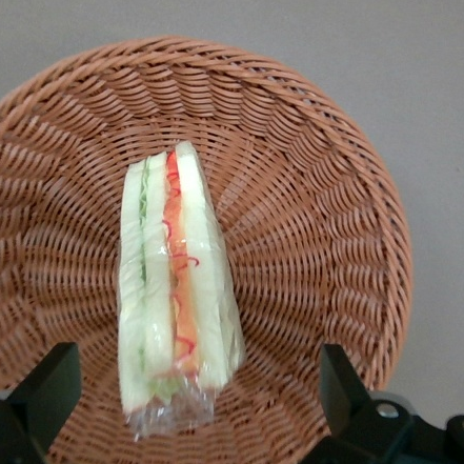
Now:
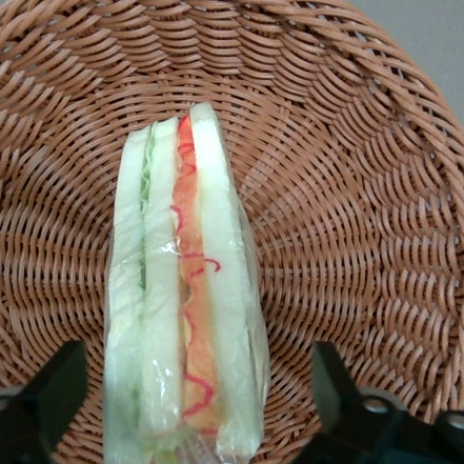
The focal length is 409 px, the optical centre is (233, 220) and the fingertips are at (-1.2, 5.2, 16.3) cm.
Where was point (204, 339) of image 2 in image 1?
[188, 311]
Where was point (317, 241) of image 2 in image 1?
[279, 244]
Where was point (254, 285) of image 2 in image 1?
[224, 275]
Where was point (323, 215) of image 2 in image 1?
[283, 223]
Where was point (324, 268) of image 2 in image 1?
[286, 266]
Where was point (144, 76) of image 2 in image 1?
[139, 120]
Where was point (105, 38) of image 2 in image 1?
[109, 95]
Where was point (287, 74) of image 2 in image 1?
[249, 116]
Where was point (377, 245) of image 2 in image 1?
[329, 246]
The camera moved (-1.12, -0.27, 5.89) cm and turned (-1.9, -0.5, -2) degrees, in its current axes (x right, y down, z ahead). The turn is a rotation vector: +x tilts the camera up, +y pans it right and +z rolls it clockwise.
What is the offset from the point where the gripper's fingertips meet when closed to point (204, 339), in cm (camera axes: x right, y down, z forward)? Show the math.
Match in image 1: (188, 311)
Lens distortion: small
Corrected for the turn = (188, 311) rotated by (1.9, 0.5, 2) degrees = (189, 295)
Parallax in y = 295 - 339 = -44 px
Pixels from centre = 295 - 220 = 75 px
Depth = (focal length × move down - pixels from centre × move ahead) / parallax = (409 × (-0.27) - 75 × 5.89) / (-44) = (-110.43 - 441.75) / (-44) = -552.18 / (-44) = 12.5 cm
Right of the camera = (x - centre x) × depth / focal length = (204 - 233) × 12.5 / 409 = -0.9 cm
Down from the camera = (y - centre y) × depth / focal length = (339 - 220) × 12.5 / 409 = 3.6 cm
Offset = (right, down, depth) - fingertips = (-0.9, 3.6, 12.5) - (-1.2, 5.2, 16.3) = (0.3, -1.6, -3.8) cm
Between the fingers? no
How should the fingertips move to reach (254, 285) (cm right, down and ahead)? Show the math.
Match in image 1: (224, 275)
Lens distortion: small
Corrected for the turn = (224, 275) rotated by (1.9, 0.5, 2) degrees = (226, 261)
Parallax in x = 226 - 254 = -28 px
Pixels from centre = 226 - 233 = -7 px
Depth = (focal length × move right - pixels from centre × move ahead) / parallax = (409 × (-1.12) - (-7) × 5.89) / (-28) = (-458.08 - (-41.23)) / (-28) = -416.85 / (-28) = 14.9 cm
Right of the camera = (x - centre x) × depth / focal length = (254 - 233) × 14.9 / 409 = 0.8 cm
Down from the camera = (y - centre y) × depth / focal length = (285 - 220) × 14.9 / 409 = 2.4 cm
Offset = (right, down, depth) - fingertips = (0.8, 2.4, 14.9) - (-1.2, 5.2, 16.3) = (2.0, -2.8, -1.4) cm
Between the fingers? no
